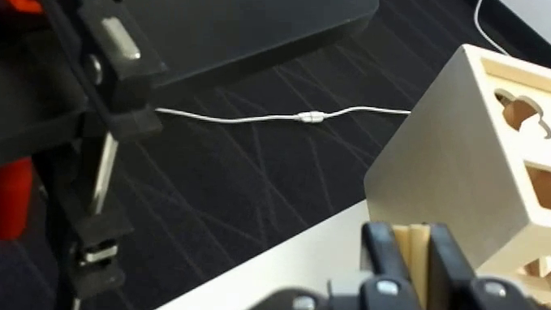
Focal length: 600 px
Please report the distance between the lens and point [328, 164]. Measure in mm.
approx. 1673 mm

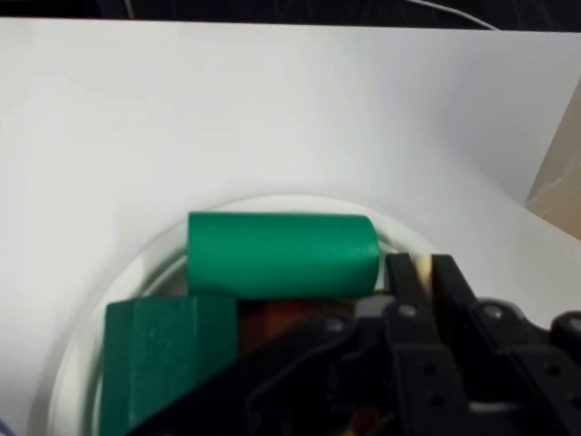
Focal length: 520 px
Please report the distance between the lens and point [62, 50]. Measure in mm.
approx. 229 mm

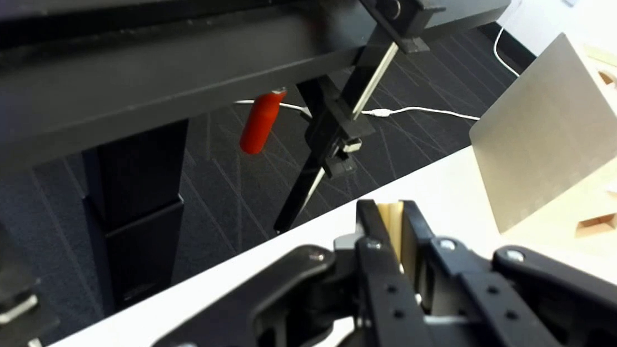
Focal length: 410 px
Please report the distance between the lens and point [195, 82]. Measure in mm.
approx. 175 mm

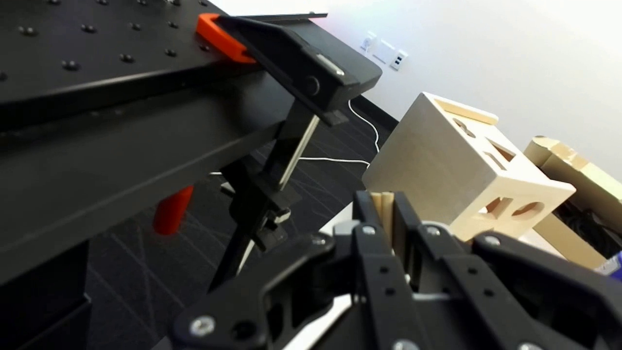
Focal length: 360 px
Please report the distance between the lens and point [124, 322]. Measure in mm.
approx. 958 mm

